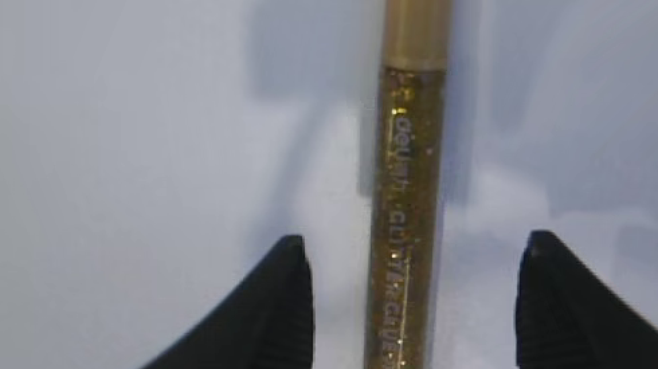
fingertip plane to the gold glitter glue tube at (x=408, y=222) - 0.016 m.
